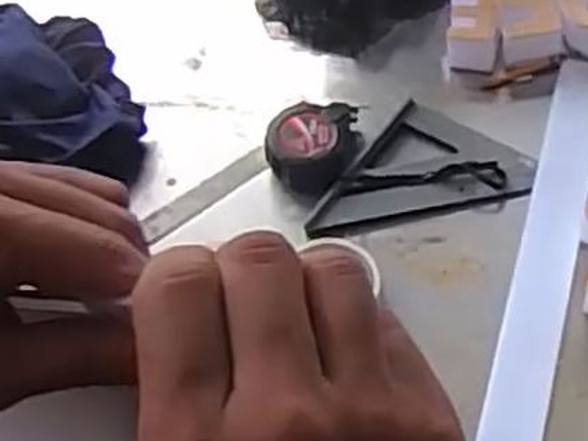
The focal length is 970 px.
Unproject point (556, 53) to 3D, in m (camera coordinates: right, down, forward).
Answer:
(0.265, -0.168, 0.952)

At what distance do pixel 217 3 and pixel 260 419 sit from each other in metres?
0.92

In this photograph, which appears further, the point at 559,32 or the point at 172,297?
the point at 559,32

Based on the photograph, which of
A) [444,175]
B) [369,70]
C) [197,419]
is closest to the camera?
[197,419]

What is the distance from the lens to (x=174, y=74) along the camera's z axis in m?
1.05

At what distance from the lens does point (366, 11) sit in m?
1.04

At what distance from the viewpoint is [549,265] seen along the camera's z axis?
32.96 inches

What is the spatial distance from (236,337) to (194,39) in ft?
2.86

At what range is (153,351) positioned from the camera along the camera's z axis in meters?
0.23

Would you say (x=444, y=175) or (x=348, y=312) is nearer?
(x=348, y=312)

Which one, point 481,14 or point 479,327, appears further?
point 481,14

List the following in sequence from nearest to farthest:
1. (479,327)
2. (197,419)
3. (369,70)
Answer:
(197,419)
(479,327)
(369,70)

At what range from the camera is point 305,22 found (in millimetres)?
1052

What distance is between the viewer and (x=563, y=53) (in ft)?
3.12

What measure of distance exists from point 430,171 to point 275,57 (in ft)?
0.79

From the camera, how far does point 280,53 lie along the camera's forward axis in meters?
1.04

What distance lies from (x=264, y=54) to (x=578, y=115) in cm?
34.3

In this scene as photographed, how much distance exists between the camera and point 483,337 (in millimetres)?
810

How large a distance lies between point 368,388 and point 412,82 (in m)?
0.78

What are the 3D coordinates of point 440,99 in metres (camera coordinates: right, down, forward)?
(0.147, -0.122, 0.960)

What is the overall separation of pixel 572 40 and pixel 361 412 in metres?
0.80

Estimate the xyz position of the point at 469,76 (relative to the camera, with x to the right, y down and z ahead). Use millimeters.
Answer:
(178, -146, 968)

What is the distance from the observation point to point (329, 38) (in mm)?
1041
